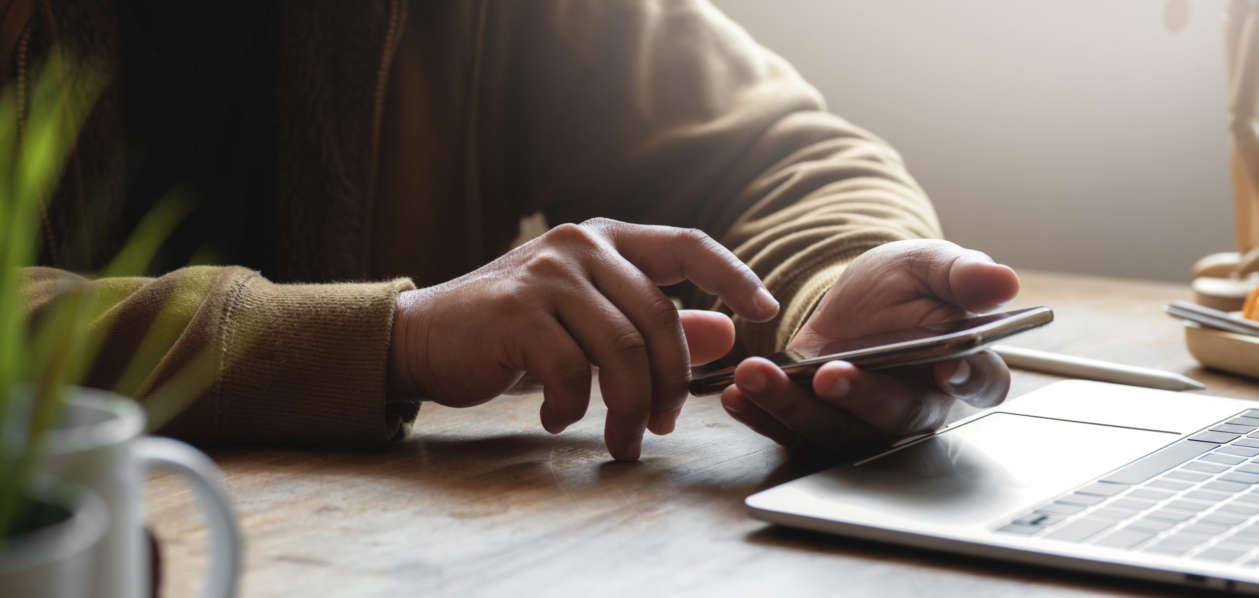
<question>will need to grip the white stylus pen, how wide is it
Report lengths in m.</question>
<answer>0.009m</answer>
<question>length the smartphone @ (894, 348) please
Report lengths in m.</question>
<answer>0.128m</answer>
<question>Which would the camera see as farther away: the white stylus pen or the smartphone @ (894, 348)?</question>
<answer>The white stylus pen</answer>
